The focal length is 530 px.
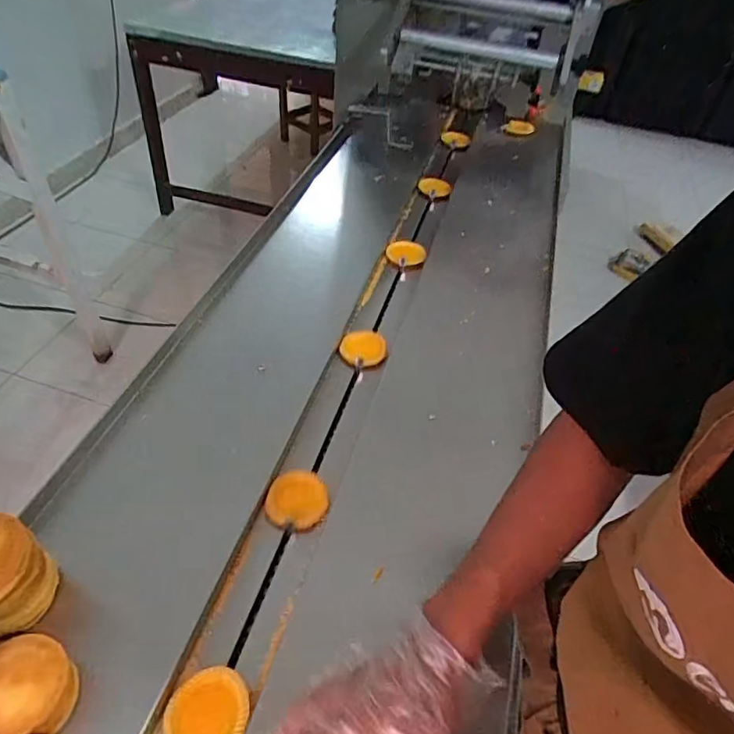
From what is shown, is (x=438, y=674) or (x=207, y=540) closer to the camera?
(x=438, y=674)

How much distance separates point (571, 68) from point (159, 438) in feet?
3.916

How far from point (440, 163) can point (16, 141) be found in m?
0.943

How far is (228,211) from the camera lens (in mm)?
2220

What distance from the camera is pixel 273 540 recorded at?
0.582 meters

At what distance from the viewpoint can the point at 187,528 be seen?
0.781 m

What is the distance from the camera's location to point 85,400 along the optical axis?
60.71 inches

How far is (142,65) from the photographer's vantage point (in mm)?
1758

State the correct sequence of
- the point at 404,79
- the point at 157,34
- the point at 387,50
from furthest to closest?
the point at 157,34
the point at 404,79
the point at 387,50

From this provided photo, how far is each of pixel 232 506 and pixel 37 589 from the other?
0.357 metres

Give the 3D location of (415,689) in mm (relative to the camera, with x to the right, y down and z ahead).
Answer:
(35, 235, 395)

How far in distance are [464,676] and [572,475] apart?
174 millimetres

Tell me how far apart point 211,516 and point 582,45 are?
1332 mm

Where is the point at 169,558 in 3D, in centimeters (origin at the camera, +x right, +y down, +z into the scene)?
(-28.4, 27.6, 76.8)

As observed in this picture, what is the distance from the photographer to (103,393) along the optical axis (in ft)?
5.161

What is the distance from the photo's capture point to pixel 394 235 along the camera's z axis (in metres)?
1.004

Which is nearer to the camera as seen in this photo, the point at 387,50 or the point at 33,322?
the point at 387,50

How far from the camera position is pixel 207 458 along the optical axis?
78.6cm

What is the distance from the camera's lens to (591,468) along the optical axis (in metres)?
0.436

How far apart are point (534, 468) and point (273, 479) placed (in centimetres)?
30.5

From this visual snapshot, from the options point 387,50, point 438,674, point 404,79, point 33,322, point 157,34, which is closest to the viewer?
point 438,674

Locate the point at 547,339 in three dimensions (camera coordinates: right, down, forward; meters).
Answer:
(0.288, -0.044, 0.842)

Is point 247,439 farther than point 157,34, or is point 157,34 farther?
point 157,34
